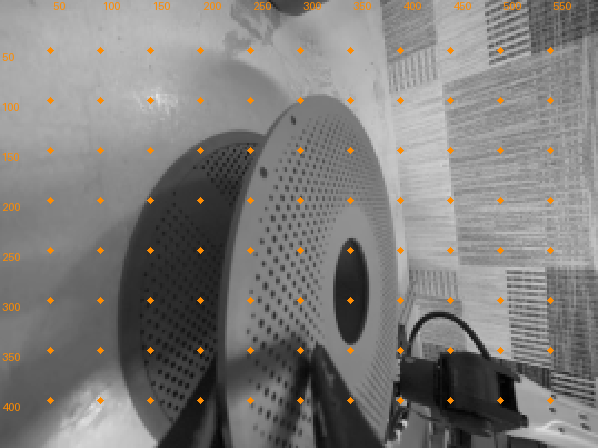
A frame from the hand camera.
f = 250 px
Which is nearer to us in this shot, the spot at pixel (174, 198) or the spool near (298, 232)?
The spool near (298, 232).
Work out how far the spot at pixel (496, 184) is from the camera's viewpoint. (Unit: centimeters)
59.2 centimeters.
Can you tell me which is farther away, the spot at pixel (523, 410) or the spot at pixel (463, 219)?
The spot at pixel (463, 219).
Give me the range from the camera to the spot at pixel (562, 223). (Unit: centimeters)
55.4 centimeters.
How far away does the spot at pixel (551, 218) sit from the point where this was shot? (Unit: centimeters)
56.0 centimeters.
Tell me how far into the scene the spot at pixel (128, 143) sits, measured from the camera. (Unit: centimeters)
10.4 centimeters.
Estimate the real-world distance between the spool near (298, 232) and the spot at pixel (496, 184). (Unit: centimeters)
65.7 centimeters.
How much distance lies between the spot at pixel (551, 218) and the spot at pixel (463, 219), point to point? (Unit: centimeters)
14.0 centimeters.
